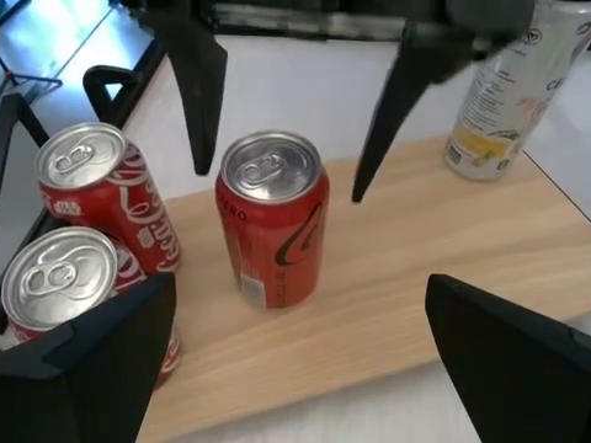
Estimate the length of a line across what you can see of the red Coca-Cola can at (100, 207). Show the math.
Real span ≈ 5.5 cm
Edge pixels: (68, 221), (154, 184)
Span in pixels = √((154 − 68)² + (221 − 184)²) = 94 px
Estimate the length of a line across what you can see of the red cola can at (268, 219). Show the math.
Real span ≈ 5.6 cm
Edge pixels: (221, 219), (324, 219)
Span in pixels = 324 − 221 = 103 px
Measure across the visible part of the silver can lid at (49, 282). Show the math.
Real span ≈ 5.4 cm
Edge pixels: (5, 309), (112, 244)
Span in pixels = √((112 − 5)² + (309 − 244)²) = 125 px
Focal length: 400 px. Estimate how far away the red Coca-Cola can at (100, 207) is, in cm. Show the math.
Distance from the camera = focal length × real span / span in pixels = 400 × 5.5 / 94 = 23.4 cm
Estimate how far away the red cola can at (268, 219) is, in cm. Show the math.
Distance from the camera = focal length × real span / span in pixels = 400 × 5.6 / 103 = 21.7 cm
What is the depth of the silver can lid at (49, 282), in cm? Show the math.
Distance from the camera = focal length × real span / span in pixels = 400 × 5.4 / 125 = 17.3 cm
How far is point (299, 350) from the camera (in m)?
0.27
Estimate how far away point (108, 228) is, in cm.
23.9
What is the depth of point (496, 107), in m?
0.29
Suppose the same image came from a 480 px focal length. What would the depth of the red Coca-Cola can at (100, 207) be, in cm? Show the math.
Distance from the camera = focal length × real span / span in pixels = 480 × 5.5 / 94 = 28.1 cm
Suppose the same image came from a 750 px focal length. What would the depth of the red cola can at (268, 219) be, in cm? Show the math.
Distance from the camera = focal length × real span / span in pixels = 750 × 5.6 / 103 = 40.8 cm
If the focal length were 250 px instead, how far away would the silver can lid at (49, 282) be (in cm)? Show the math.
Distance from the camera = focal length × real span / span in pixels = 250 × 5.4 / 125 = 10.8 cm
